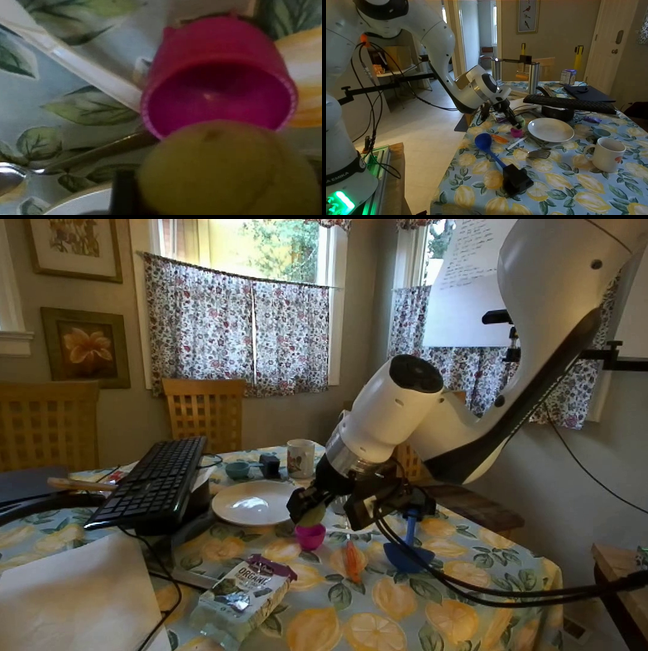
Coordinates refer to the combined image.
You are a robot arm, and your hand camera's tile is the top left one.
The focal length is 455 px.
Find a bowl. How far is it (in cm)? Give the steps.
Pixel: (217, 43)
Opposite edges: (146, 80), (287, 69)
Size in the image = sqrt((287 - 146)**2 + (80 - 69)**2) = 141 px
True size ~ 5.1 cm
Distance from the camera = focal length * true size / size in the image = 455 * 5.1 / 141 = 16.5 cm
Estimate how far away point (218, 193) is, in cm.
14.1
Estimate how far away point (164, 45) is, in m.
0.18
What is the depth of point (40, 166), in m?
0.27
